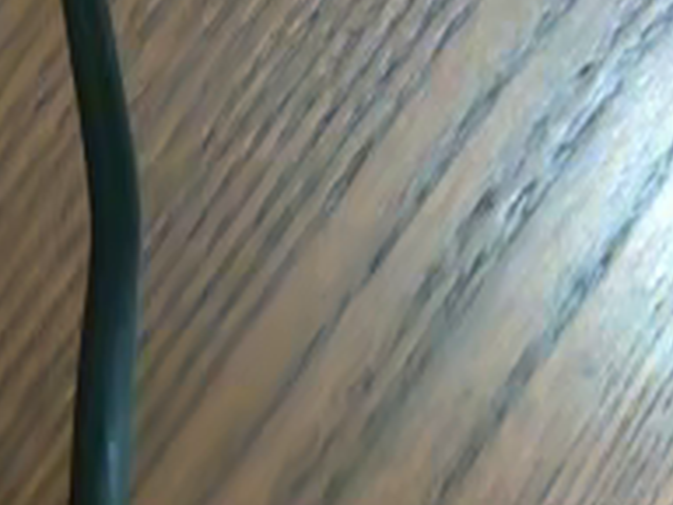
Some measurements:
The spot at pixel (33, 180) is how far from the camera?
109 mm.
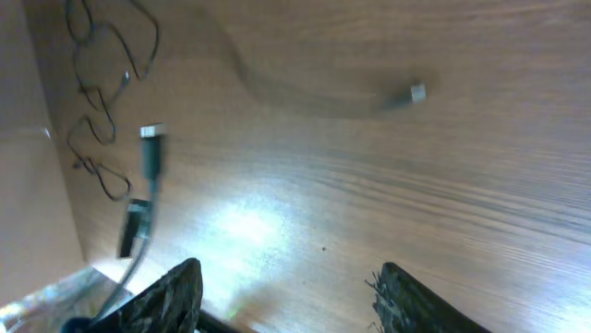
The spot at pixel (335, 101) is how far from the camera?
322 mm.
